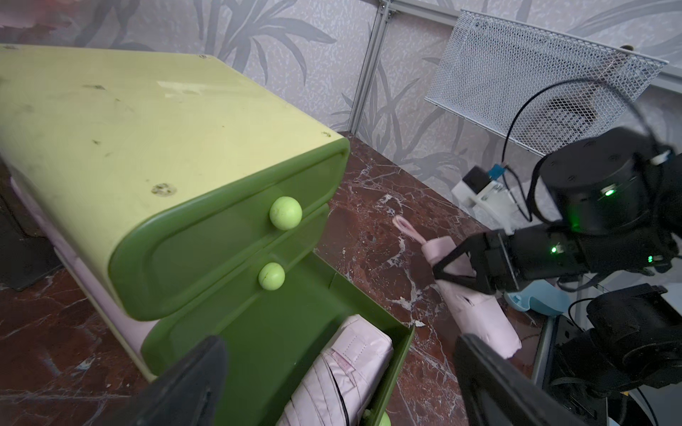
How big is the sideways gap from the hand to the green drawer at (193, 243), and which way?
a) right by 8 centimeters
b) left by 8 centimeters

b

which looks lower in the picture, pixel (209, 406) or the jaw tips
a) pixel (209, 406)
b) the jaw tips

a

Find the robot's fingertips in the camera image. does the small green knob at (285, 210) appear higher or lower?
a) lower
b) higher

b

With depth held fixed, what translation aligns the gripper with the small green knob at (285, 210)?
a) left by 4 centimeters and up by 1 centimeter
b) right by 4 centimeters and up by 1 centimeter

a

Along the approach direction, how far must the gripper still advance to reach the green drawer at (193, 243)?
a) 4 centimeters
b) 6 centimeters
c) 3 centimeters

a

